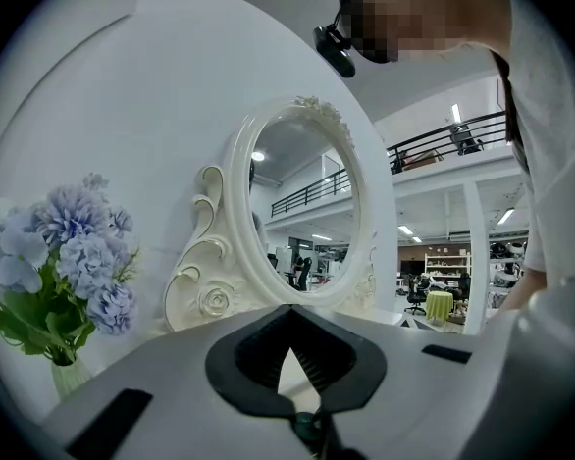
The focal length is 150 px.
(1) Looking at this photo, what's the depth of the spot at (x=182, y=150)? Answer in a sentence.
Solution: Its depth is about 21.1 centimeters.
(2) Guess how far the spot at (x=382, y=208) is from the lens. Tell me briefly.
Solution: Maybe 69.9 centimeters.
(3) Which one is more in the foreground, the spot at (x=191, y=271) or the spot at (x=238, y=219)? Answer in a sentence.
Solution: The spot at (x=191, y=271) is closest.
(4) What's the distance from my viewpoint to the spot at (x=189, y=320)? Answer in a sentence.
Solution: It's 19.2 centimeters away.
